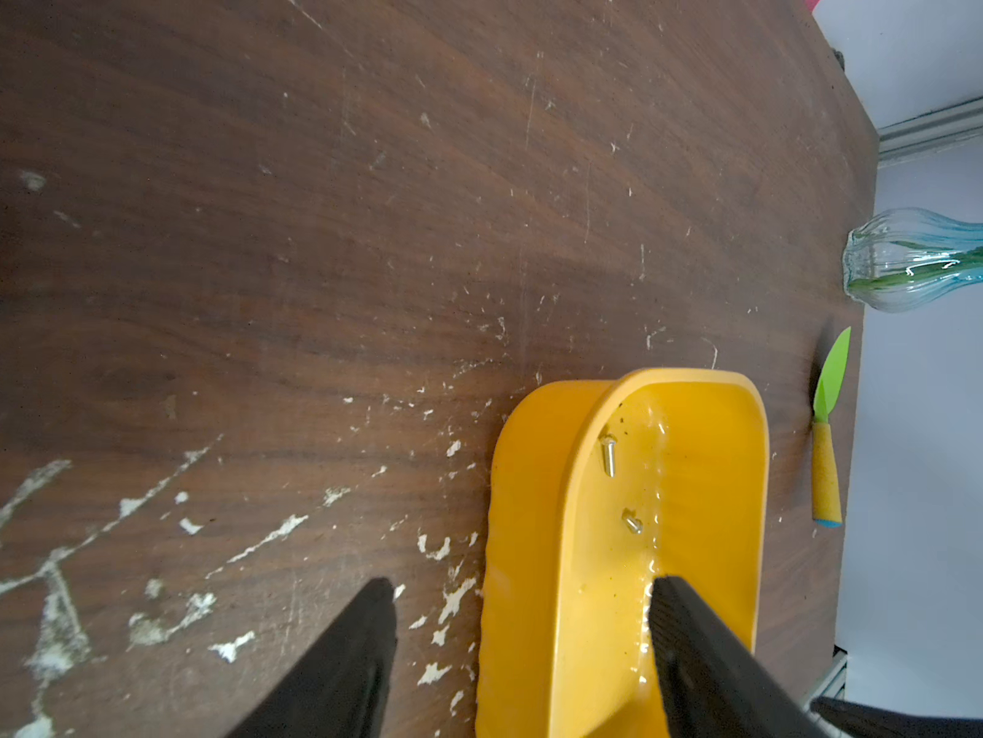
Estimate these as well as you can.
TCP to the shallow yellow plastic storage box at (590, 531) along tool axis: 11.2 cm
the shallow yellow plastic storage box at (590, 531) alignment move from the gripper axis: Right: 4.2 cm, then down: 10.2 cm
